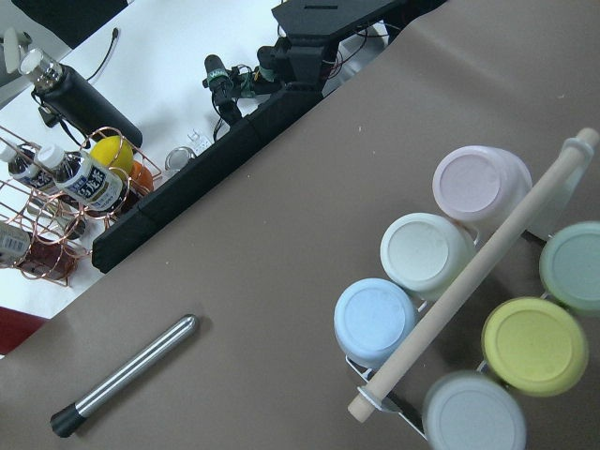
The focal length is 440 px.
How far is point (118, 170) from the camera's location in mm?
672

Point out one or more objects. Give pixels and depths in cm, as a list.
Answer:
- wooden rod (474, 276): 28.6 cm
- metal rod (123, 379): 51.6 cm

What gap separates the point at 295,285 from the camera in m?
0.512

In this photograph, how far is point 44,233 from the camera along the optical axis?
756mm

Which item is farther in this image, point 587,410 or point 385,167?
point 385,167

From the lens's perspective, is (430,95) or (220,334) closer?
(220,334)

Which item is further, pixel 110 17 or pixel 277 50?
pixel 110 17

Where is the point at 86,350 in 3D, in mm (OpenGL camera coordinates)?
(-278, -160, -567)

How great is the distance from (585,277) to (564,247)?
2.3cm

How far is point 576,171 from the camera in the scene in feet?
1.029

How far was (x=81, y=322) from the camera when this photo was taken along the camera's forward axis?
588 mm

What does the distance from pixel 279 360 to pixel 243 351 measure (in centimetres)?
4.7

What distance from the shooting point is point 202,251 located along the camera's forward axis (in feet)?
1.877

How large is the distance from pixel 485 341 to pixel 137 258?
1.532ft

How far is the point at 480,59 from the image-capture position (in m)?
0.555

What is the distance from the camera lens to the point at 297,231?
0.540m

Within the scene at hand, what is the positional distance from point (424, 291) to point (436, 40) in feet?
1.338

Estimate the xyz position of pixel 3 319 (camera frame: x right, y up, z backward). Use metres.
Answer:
(-0.409, -0.126, -0.598)
